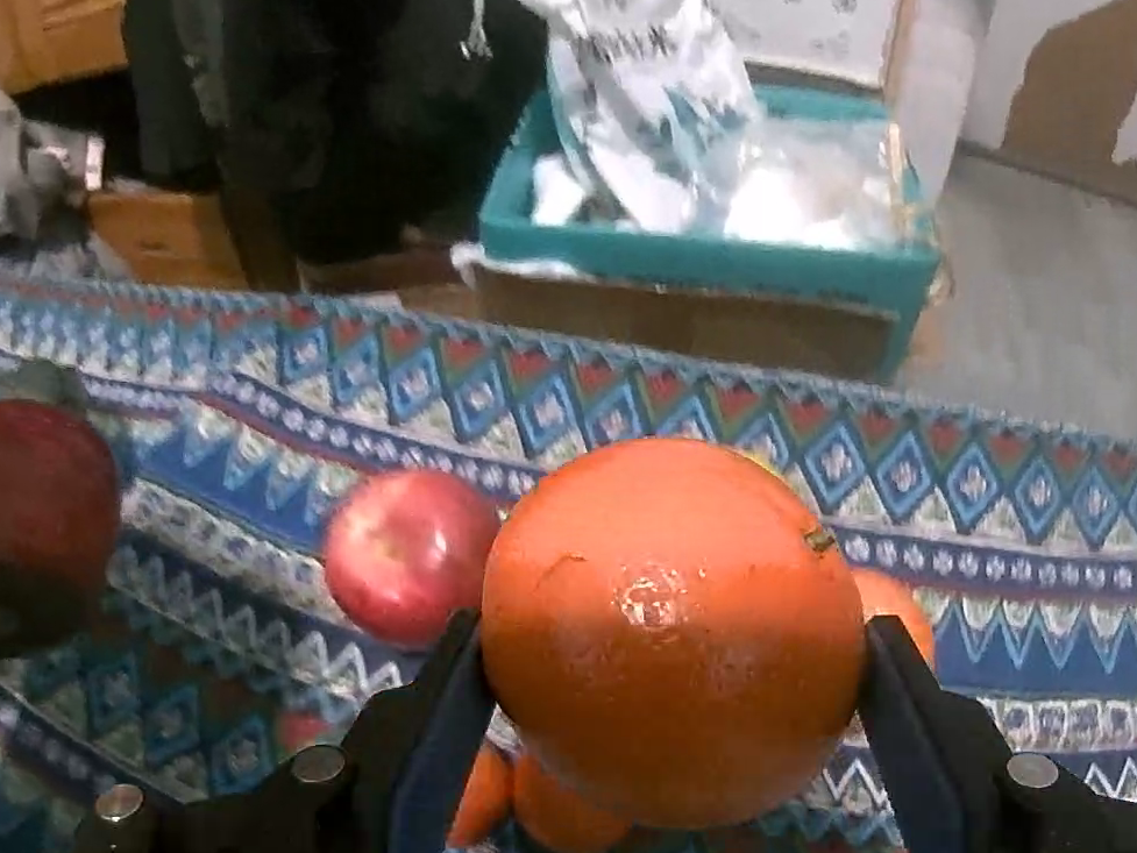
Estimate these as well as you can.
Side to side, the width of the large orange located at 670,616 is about 6.3 cm.
